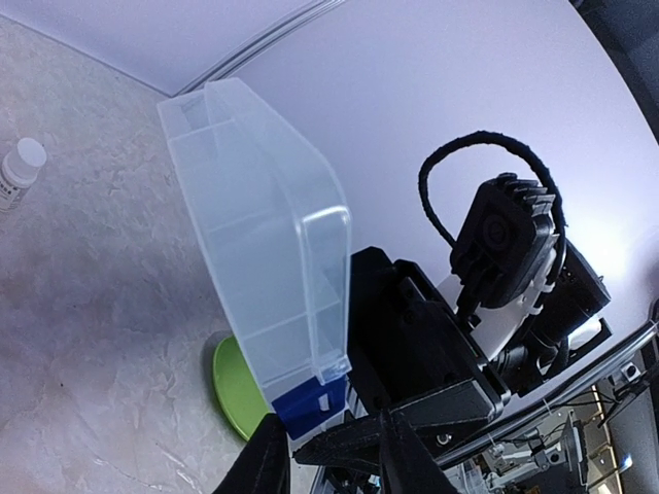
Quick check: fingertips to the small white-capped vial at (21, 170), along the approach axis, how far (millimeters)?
Approx. 138 millimeters.

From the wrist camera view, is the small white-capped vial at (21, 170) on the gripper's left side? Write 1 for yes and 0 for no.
1

